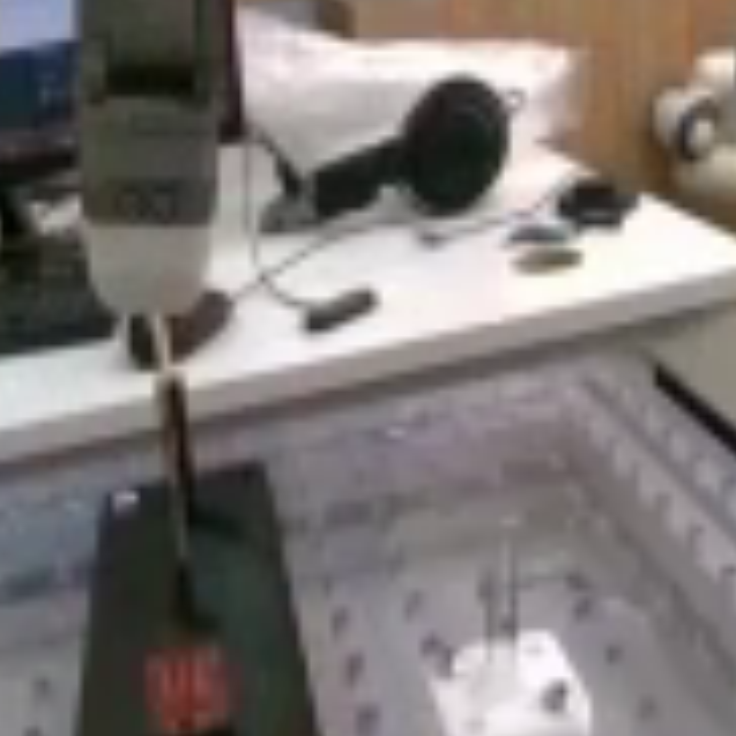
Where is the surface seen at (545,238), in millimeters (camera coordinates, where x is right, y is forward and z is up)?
(157, 995, 87)

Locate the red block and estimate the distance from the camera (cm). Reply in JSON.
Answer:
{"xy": [190, 691], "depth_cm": 31.7}

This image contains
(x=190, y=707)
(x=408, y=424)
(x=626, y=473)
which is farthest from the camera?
(x=408, y=424)

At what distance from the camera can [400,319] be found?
34.08 inches

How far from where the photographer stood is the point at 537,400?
50.3 centimetres

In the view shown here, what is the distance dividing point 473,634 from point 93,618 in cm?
12.7

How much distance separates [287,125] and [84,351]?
1.251 feet

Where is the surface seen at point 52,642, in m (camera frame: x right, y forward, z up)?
(-0.108, 0.378, -0.071)

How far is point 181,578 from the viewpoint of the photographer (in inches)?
15.23

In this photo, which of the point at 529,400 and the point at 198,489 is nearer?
the point at 198,489

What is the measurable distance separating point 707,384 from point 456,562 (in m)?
0.170

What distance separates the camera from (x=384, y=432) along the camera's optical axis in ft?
1.628

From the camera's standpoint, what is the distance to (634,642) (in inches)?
13.20

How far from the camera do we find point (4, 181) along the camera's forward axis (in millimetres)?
1098

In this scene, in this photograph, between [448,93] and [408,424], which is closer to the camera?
[408,424]

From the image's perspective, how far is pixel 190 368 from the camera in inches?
32.64

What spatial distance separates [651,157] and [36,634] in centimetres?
266.6

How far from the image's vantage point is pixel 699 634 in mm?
335
